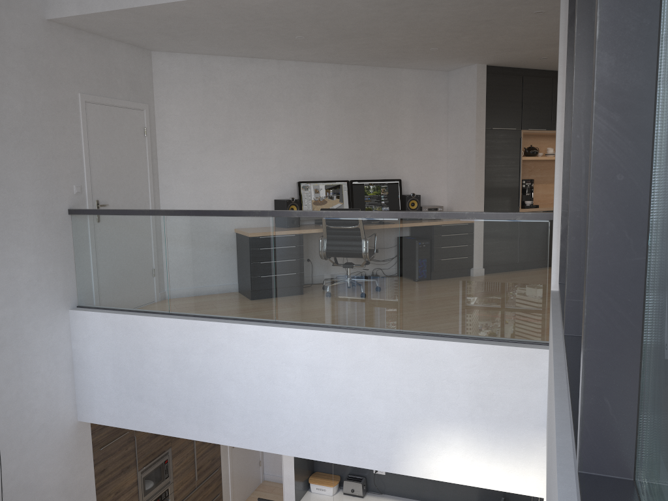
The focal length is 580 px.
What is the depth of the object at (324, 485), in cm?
713.2
